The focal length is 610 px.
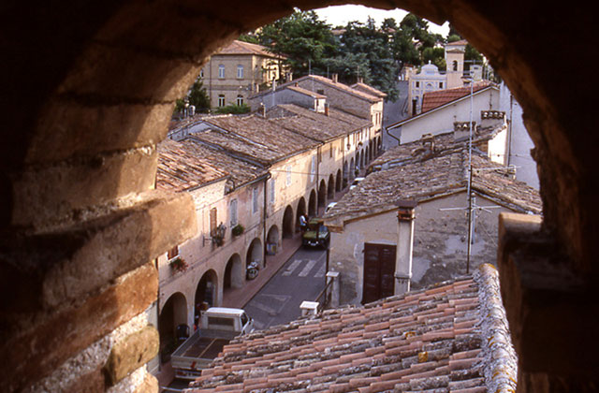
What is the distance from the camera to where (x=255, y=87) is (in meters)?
46.4

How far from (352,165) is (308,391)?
118 ft

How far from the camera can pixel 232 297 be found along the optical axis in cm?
2131

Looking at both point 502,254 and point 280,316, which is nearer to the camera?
point 502,254

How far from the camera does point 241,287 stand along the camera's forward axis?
22266 millimetres

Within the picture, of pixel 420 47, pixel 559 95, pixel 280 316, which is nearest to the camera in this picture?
pixel 559 95

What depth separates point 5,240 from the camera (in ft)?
6.45

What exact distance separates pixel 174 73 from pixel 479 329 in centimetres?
490

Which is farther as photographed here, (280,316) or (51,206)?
(280,316)

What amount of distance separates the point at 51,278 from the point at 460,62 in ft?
142

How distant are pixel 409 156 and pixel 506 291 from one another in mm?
18199

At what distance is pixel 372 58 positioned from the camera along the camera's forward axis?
2175 inches

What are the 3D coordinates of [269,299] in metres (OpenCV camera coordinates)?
(-1.04, 3.55, 20.80)

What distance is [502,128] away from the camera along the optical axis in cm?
2077

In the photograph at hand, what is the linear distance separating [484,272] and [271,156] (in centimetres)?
1674

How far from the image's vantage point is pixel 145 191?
8.87 feet

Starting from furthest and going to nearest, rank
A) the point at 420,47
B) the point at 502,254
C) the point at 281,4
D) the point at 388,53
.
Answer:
1. the point at 420,47
2. the point at 388,53
3. the point at 281,4
4. the point at 502,254

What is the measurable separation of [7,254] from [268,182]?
2209cm

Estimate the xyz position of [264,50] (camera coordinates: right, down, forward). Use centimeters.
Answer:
(-314, -1312, 5428)

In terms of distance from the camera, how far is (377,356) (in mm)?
6465

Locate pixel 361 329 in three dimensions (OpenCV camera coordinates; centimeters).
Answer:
(78, 167, 759)

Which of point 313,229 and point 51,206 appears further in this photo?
point 313,229

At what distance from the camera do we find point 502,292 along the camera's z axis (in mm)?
1922
